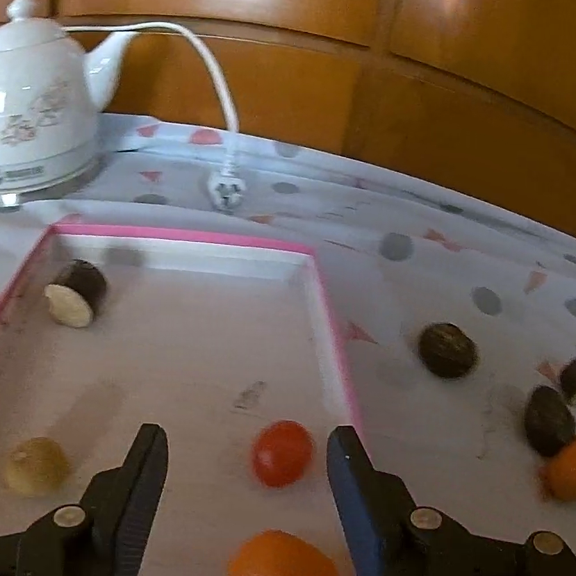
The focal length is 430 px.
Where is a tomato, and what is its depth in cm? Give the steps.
Position in the image: (285, 447)
Edges: (282, 421), (282, 486)
Apparent size = 486 - 421 = 65 px
Physical size ≈ 2.9 cm
Depth = focal length × physical size / apparent size = 430 × 2.9 / 65 = 19.2 cm
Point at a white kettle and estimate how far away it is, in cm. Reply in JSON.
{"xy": [30, 96], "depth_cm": 29.3}
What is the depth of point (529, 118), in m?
0.39
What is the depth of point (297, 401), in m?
0.23
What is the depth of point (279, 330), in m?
0.26
